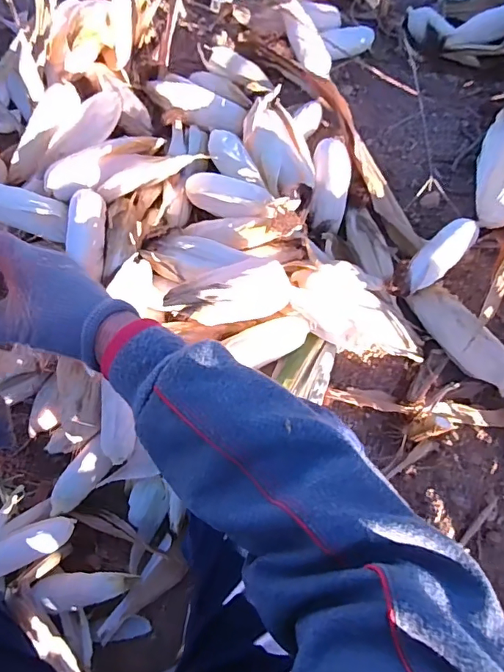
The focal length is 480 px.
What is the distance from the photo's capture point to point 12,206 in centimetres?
76.4

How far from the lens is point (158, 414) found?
0.277 m

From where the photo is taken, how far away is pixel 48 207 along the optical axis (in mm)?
781

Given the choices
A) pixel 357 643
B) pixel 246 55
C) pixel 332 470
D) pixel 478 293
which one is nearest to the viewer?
pixel 357 643

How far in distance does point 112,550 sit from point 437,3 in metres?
1.307

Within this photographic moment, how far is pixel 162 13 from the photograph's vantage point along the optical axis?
0.996m

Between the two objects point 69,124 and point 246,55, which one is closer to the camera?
point 69,124

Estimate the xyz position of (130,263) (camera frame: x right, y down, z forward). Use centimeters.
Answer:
(-19.1, -11.1, 73.9)

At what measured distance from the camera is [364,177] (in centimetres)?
89.2

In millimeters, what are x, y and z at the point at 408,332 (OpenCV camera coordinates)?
(243, -1, 779)

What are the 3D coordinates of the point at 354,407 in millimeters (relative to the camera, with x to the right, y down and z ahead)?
(161, 117, 766)

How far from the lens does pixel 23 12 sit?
1.031 m

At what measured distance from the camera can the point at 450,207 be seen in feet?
2.958

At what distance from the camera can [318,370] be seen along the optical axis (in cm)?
73.1

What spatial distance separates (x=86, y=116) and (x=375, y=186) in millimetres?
527

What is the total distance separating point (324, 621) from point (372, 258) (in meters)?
0.690

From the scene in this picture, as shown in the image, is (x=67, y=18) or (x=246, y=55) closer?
(x=67, y=18)

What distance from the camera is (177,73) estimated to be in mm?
945

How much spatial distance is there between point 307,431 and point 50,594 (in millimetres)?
614

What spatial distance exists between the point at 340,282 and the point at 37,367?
513 mm

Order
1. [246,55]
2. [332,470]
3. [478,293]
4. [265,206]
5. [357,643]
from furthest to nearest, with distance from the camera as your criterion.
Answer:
[246,55], [478,293], [265,206], [332,470], [357,643]

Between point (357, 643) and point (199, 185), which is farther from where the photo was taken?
point (199, 185)

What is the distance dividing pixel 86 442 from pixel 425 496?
21.08 inches
